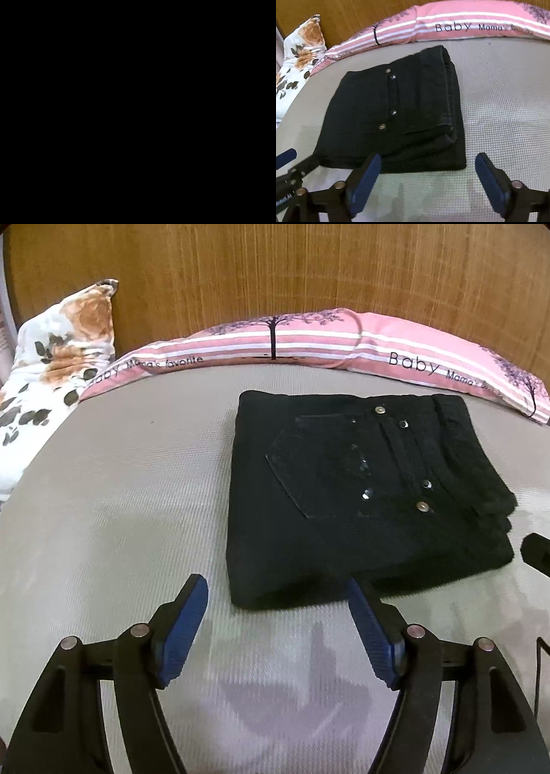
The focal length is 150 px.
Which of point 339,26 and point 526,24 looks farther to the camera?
point 339,26

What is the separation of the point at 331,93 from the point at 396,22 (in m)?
0.281

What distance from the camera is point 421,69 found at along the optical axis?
0.219 m

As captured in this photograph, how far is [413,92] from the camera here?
0.703ft

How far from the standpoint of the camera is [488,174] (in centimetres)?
7.9

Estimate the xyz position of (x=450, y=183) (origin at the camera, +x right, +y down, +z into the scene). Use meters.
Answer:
(0.043, 0.088, 0.160)

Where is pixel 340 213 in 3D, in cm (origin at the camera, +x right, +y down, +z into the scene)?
(-3.6, 4.7, 5.1)

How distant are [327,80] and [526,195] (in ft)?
1.872

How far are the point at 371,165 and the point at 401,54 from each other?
0.350 metres

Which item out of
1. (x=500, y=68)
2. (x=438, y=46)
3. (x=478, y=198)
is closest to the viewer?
(x=478, y=198)

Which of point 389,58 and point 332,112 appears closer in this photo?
point 332,112

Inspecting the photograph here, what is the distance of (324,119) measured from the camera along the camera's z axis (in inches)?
10.57

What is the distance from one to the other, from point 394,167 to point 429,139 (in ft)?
0.210

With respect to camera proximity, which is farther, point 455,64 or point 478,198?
point 455,64

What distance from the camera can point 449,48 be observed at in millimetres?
347

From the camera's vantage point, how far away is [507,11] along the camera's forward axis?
27.1 cm

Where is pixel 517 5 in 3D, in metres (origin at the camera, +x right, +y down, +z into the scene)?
(0.295, -0.315, 0.270)

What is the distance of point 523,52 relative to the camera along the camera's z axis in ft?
0.880

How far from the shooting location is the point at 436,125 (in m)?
0.158

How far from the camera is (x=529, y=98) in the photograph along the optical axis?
19.5cm

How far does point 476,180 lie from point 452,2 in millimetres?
437

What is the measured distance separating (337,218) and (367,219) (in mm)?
147

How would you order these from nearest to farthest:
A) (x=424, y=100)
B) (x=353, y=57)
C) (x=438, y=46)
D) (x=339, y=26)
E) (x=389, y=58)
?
(x=424, y=100)
(x=438, y=46)
(x=389, y=58)
(x=353, y=57)
(x=339, y=26)
